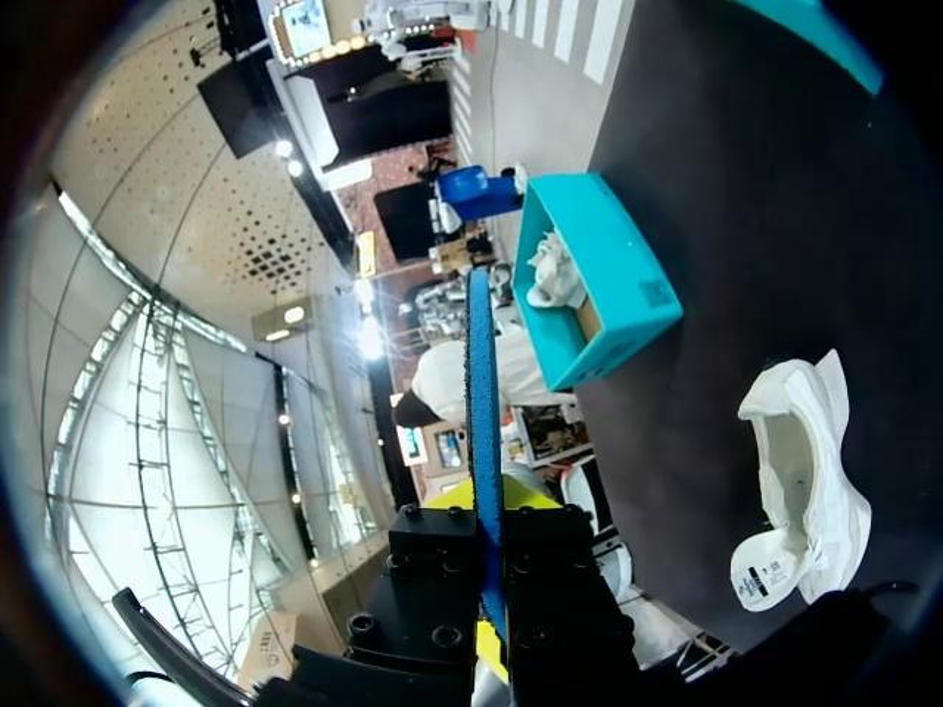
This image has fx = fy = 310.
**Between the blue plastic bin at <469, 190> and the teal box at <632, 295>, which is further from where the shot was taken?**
blue plastic bin

